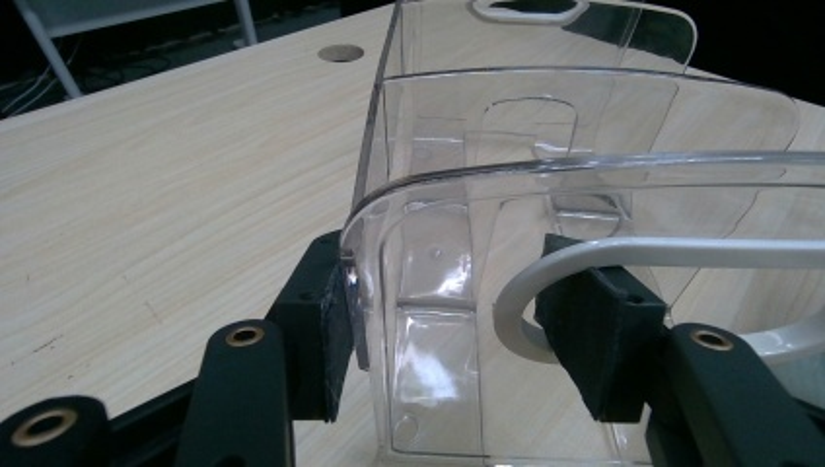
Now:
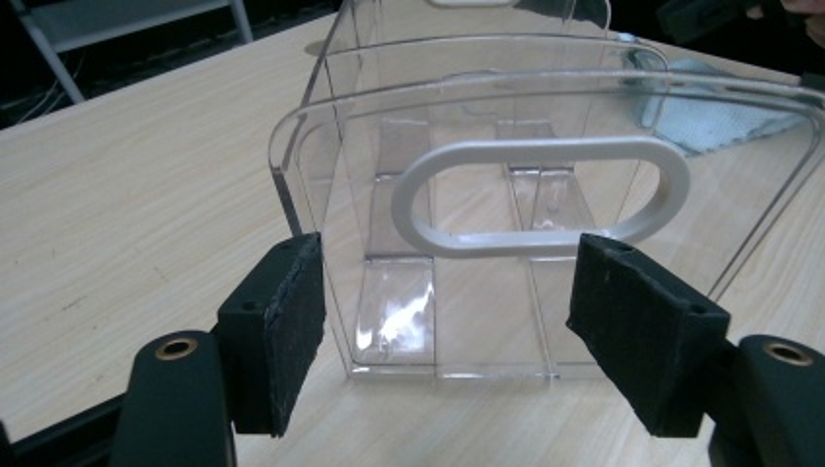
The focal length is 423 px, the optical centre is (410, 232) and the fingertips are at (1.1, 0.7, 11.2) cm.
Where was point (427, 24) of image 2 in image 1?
[469, 39]
